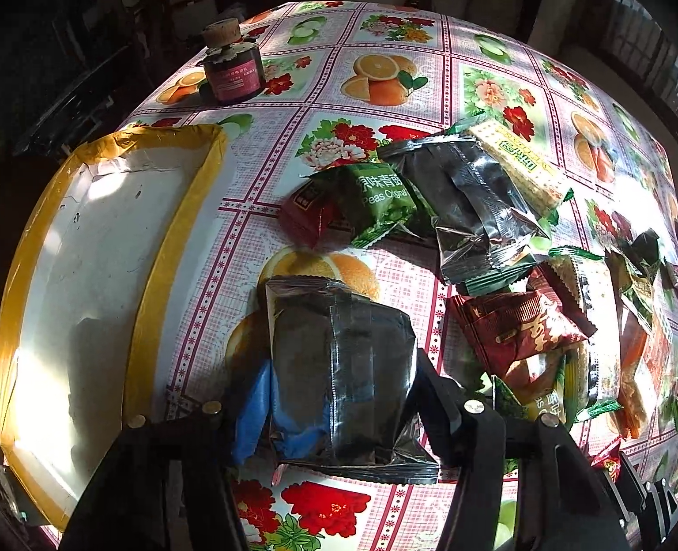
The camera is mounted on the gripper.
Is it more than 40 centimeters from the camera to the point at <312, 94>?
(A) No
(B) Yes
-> A
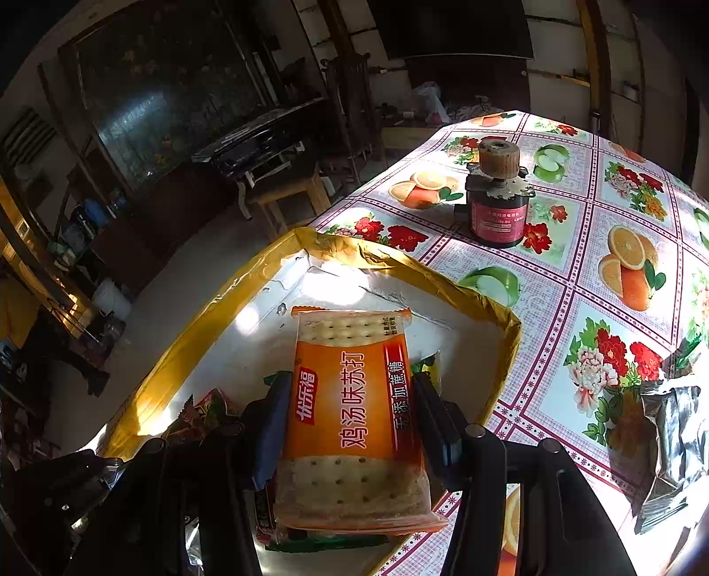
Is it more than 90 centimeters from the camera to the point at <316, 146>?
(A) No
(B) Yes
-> B
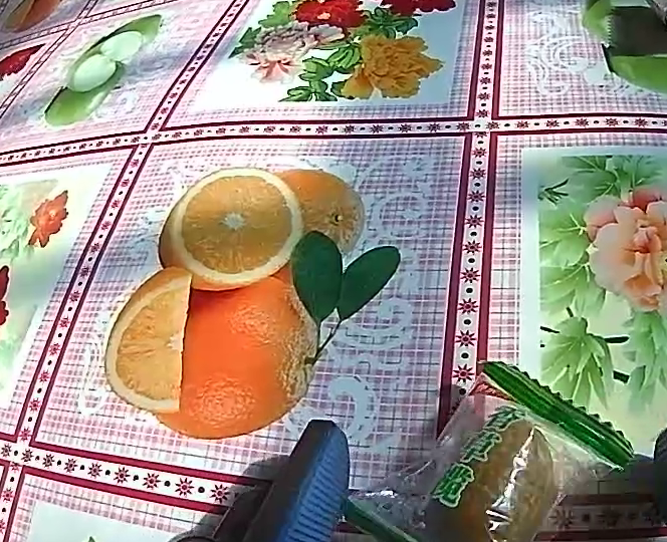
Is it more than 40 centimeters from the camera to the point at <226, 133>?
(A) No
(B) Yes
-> A
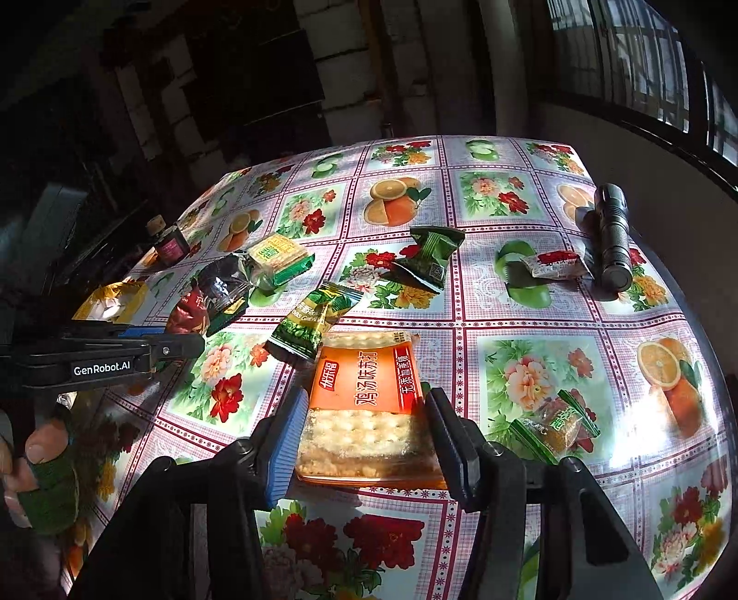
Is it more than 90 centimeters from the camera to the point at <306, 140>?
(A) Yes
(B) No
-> A
